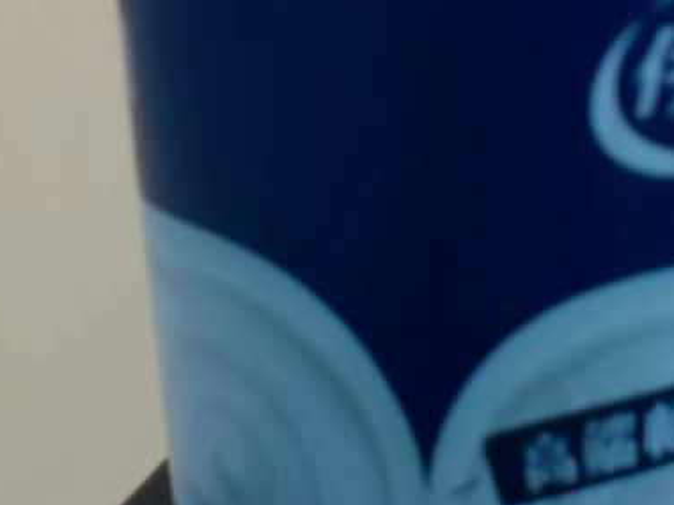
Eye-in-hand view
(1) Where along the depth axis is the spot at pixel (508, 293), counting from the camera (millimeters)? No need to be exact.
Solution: 63
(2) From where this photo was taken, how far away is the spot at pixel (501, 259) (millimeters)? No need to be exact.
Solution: 62
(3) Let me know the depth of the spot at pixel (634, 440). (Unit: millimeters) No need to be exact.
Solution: 68
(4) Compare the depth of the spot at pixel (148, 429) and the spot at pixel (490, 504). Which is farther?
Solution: spot at pixel (148, 429)
